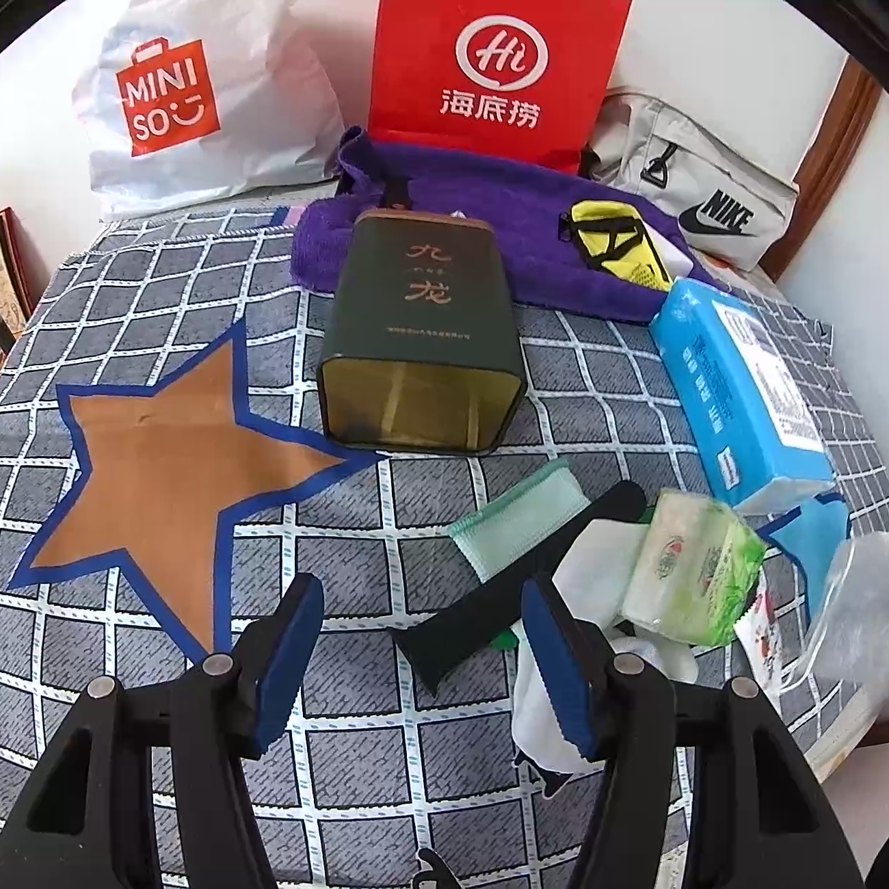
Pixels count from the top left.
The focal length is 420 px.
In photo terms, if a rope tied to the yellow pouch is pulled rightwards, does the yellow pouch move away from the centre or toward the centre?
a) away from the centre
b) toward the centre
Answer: a
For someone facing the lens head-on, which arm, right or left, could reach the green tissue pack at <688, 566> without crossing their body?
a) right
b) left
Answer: b
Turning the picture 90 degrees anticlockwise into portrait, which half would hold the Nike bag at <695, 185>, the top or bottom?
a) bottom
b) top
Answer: b
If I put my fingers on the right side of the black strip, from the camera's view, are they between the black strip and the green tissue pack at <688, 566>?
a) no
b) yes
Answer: b
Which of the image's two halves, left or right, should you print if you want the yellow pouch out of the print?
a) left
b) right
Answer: a
